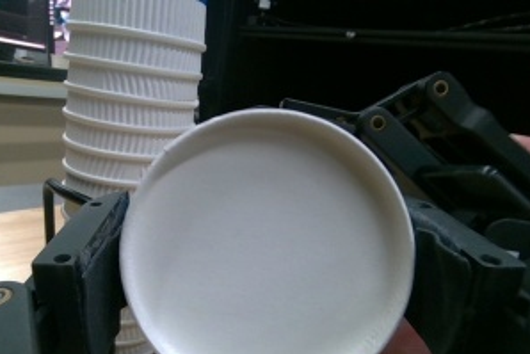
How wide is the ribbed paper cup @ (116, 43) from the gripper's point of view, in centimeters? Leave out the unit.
1.6
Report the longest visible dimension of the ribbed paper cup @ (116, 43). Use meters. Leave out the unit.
0.068
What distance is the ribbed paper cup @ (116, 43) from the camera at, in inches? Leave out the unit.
7.5
